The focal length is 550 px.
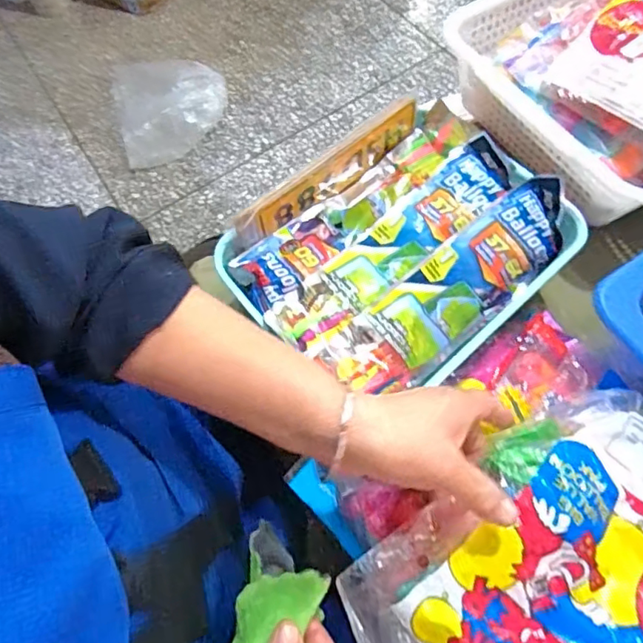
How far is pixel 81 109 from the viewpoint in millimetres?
1313

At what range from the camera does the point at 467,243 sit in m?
0.486

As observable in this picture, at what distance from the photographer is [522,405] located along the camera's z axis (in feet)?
1.496

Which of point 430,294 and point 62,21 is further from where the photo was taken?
point 62,21

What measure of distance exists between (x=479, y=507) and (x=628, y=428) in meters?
0.148

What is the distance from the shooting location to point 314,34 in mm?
1428

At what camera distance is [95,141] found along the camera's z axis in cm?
126.7

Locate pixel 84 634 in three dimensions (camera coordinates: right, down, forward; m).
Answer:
(-0.090, 0.115, 0.219)

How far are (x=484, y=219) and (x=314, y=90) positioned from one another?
100.3 centimetres

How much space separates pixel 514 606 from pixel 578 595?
4.2 centimetres

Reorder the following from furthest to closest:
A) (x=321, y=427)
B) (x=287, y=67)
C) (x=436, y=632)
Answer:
(x=287, y=67), (x=436, y=632), (x=321, y=427)

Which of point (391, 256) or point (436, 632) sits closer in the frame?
point (436, 632)

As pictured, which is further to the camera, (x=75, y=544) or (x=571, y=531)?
(x=571, y=531)

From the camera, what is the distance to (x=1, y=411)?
224 millimetres

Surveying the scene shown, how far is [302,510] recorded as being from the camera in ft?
2.125

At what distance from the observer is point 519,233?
0.500 meters

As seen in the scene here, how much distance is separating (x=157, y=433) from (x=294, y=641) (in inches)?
6.80

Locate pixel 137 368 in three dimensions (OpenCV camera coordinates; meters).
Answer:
(-0.115, 0.027, 0.339)

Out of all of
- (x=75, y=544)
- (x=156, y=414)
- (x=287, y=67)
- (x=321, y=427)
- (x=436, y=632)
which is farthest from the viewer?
(x=287, y=67)

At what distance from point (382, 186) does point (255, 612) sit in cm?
36.2

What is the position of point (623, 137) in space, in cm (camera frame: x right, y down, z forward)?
(28.7, -18.0, 54.3)

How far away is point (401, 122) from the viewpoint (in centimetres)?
52.9

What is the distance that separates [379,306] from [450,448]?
0.166 metres
